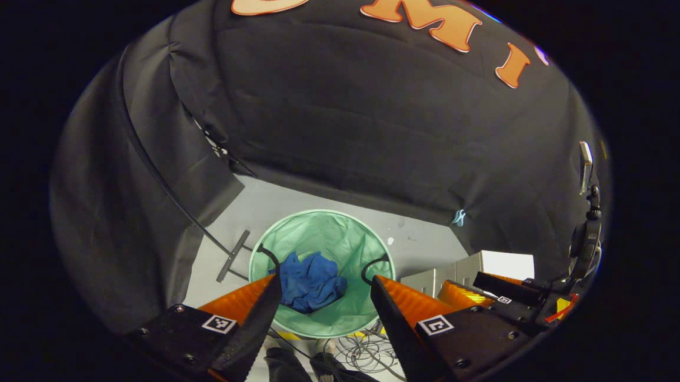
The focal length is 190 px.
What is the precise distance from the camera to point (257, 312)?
8.2 centimetres

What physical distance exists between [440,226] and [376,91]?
3.916 feet

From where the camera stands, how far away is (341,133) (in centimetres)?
70.0

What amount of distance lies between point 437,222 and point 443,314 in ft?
4.406

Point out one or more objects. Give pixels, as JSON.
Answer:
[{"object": "white cabinet", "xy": [483, 267]}, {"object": "crumpled blue garment", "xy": [310, 282]}, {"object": "round green laundry hamper", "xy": [330, 226]}]

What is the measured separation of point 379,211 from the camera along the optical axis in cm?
126.7

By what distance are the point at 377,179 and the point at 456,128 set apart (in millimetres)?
485

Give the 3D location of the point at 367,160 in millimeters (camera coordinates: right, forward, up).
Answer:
(123, 824, 154)

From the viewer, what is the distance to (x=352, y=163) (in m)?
0.855

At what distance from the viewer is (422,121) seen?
0.580 metres

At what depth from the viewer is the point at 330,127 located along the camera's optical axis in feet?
2.239

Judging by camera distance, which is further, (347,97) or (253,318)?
(347,97)

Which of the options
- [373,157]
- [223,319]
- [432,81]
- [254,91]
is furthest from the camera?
[373,157]

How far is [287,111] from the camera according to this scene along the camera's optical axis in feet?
2.061

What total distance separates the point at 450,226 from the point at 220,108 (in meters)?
1.655

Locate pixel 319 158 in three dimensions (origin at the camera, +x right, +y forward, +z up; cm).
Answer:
(-9.6, 85.8, 17.3)

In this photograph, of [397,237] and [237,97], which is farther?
[397,237]

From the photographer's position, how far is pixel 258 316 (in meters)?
0.082
